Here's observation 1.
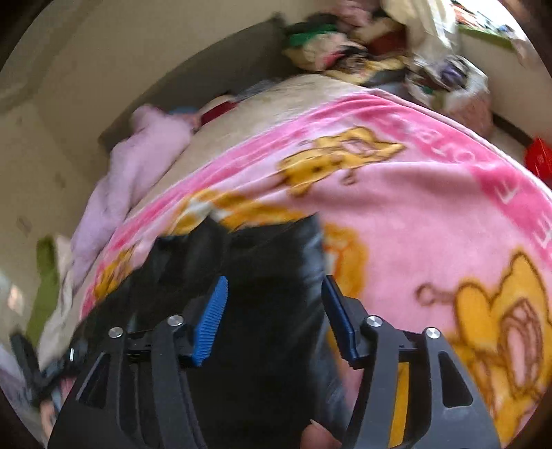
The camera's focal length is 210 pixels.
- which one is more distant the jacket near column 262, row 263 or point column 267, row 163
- The more distant is point column 267, row 163.
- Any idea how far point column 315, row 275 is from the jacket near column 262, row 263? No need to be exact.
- I'd say 49 mm.
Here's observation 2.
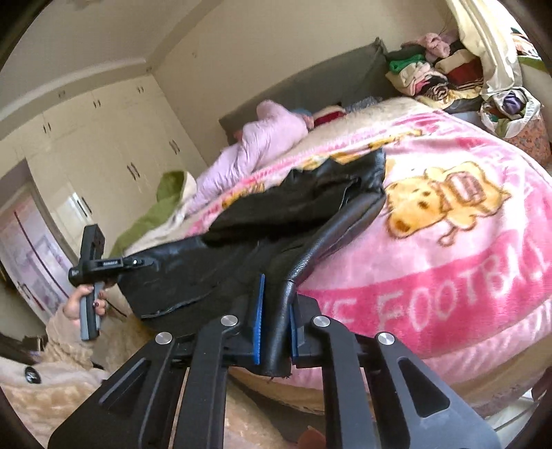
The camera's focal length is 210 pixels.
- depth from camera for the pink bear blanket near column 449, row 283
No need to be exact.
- The depth is 151 mm.
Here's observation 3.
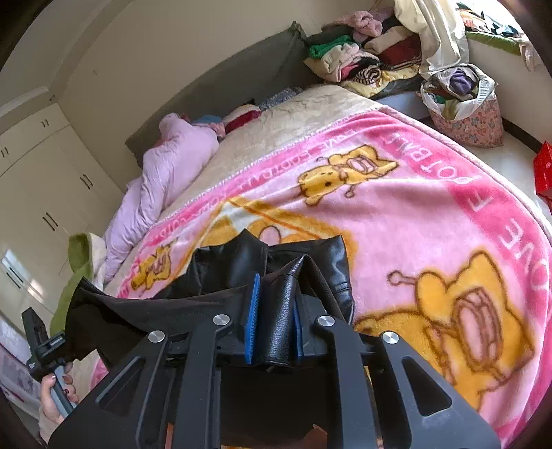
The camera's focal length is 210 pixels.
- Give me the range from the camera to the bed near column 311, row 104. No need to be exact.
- Roughly 1032 mm.
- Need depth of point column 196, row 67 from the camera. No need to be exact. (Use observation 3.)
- The camera is 1559 mm from point column 196, row 67.
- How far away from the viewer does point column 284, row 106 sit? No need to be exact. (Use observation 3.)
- Depth: 1294 mm.
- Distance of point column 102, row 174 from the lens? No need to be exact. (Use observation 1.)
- Approximately 1990 mm.
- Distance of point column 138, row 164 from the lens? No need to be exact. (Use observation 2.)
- Its depth is about 2216 mm.
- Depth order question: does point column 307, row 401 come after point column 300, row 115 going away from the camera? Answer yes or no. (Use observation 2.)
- No.
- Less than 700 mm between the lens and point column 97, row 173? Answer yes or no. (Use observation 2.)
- No.
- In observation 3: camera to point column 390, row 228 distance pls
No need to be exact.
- The depth is 265 mm.
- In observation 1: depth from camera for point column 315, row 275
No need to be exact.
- Depth: 164 mm.
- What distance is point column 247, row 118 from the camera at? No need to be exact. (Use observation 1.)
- It's about 900 mm away.
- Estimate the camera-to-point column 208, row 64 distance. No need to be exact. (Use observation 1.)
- It's 1355 mm away.
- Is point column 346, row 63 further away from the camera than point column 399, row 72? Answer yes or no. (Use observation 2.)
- Yes.
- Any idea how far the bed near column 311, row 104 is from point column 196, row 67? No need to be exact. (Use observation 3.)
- About 1434 mm apart.
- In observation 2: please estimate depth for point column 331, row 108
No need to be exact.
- Looks like 1799 mm.
